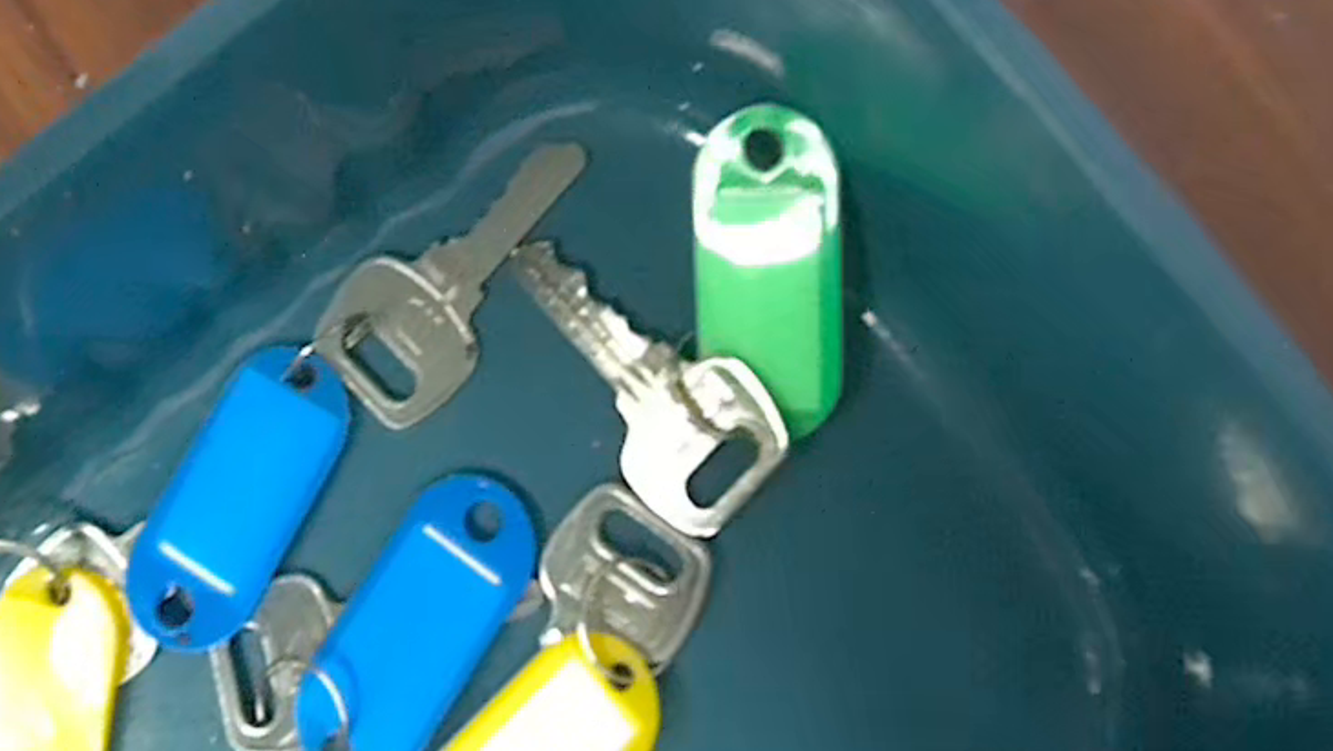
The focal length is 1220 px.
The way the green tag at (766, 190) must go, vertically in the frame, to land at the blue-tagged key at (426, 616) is down.
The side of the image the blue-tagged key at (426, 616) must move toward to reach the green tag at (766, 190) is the right.
